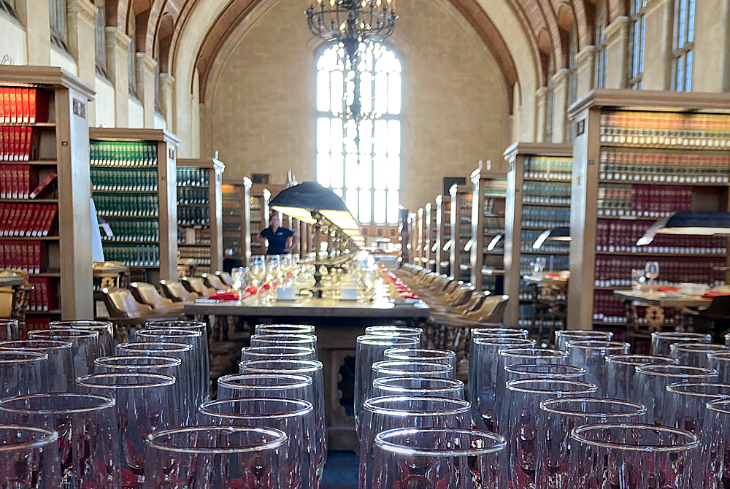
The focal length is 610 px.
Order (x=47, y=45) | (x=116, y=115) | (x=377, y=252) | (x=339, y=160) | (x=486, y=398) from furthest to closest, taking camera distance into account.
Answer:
(x=339, y=160)
(x=377, y=252)
(x=116, y=115)
(x=47, y=45)
(x=486, y=398)

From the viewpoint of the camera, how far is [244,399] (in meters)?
0.94

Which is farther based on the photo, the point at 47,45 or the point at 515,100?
the point at 515,100

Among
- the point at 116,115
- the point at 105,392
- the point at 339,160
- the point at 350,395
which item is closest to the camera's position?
the point at 105,392

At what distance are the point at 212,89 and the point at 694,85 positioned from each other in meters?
15.2

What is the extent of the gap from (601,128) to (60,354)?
5.84 metres

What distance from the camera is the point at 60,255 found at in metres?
5.68

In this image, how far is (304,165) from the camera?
2077 cm

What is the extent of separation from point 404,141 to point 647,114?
49.5 feet

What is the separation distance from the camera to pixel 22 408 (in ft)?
3.23

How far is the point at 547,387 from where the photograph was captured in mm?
1158

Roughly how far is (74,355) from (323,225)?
14.8 feet

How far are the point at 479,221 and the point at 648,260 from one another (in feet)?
12.2

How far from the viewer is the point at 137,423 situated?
100cm

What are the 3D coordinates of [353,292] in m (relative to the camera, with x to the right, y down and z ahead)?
(-0.09, 0.36, 4.63)

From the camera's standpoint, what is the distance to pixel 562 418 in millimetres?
918

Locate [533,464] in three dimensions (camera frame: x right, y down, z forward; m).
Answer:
(0.28, 0.37, 1.03)

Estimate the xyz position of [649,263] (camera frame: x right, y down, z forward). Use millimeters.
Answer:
(2749, 187, 5941)

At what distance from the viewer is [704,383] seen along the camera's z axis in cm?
121

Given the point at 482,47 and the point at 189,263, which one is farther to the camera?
the point at 482,47

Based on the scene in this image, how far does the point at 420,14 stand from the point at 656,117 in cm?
1576

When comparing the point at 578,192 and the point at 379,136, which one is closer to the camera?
the point at 578,192

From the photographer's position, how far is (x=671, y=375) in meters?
1.28
